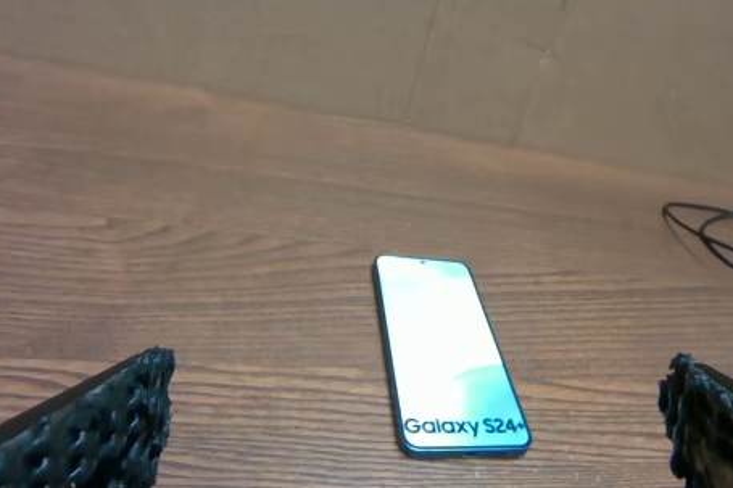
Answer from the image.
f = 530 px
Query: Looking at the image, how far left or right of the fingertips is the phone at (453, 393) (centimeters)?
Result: 1.7 centimeters to the right
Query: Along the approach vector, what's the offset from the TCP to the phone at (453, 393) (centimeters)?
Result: Approx. 14.8 centimeters
